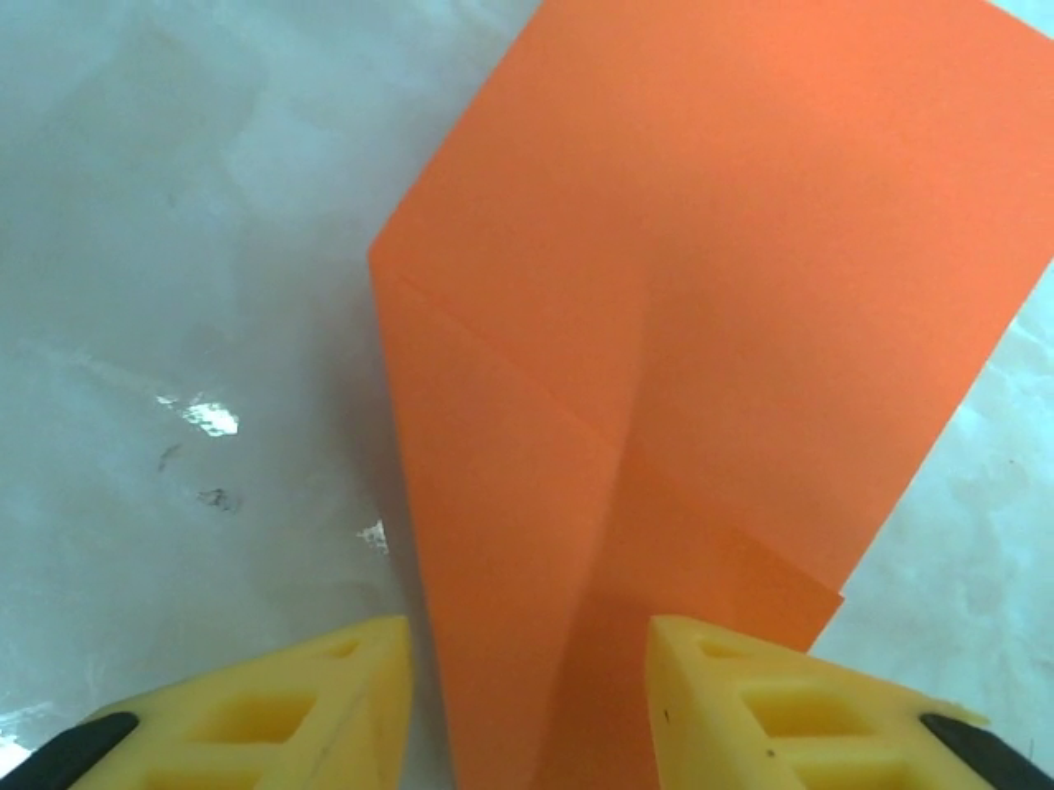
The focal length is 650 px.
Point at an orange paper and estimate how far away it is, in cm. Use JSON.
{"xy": [700, 275], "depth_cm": 9.7}
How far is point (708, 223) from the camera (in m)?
0.098
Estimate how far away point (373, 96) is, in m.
0.112
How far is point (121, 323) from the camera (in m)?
0.095
